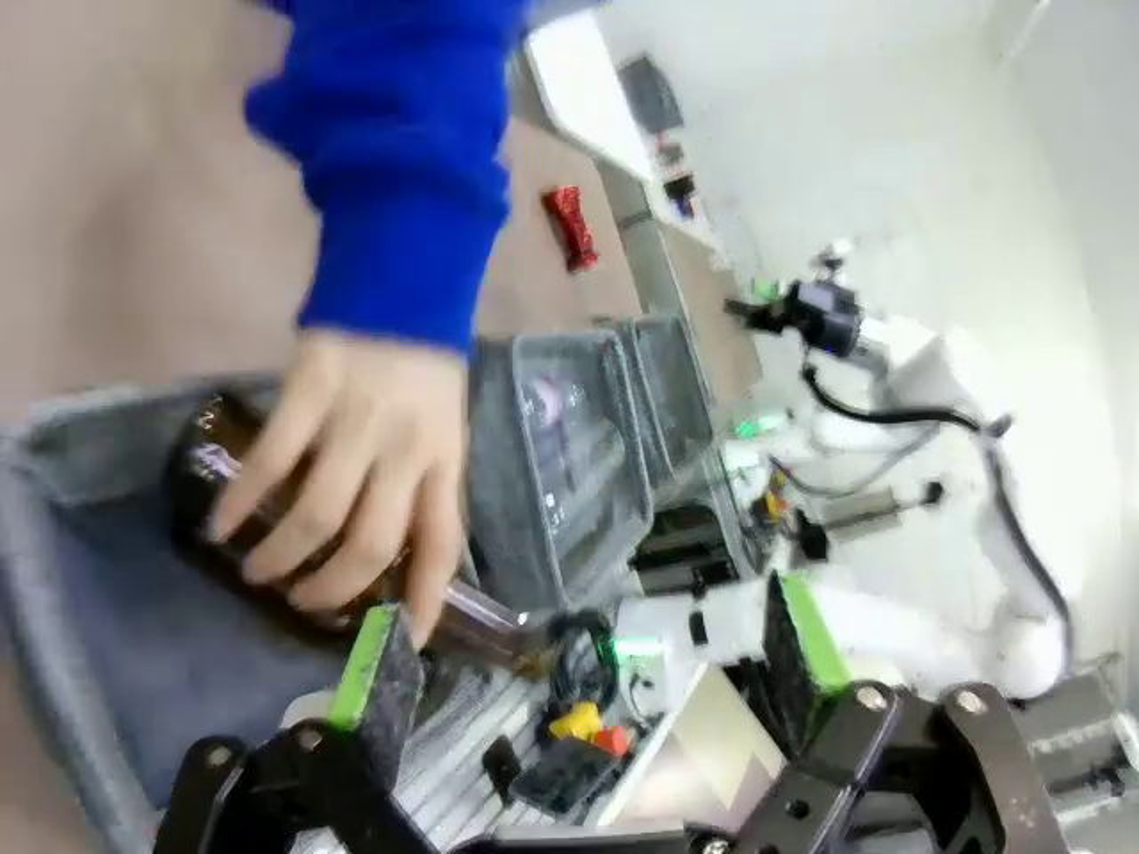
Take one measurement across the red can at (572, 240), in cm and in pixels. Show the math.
Actual size ≈ 12.8 cm
Edges: (558, 185), (581, 271)
Apparent size = √((581 − 558)² + (271 − 185)²) = 89 px
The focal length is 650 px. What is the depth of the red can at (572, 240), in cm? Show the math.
Distance from the camera = focal length × actual size / apparent size = 650 × 12.8 / 89 = 93.5 cm
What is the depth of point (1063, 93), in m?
2.156
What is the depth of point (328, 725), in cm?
9.7
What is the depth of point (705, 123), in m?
3.328
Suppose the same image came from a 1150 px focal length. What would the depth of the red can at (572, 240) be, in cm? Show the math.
Distance from the camera = focal length × actual size / apparent size = 1150 × 12.8 / 89 = 165.4 cm
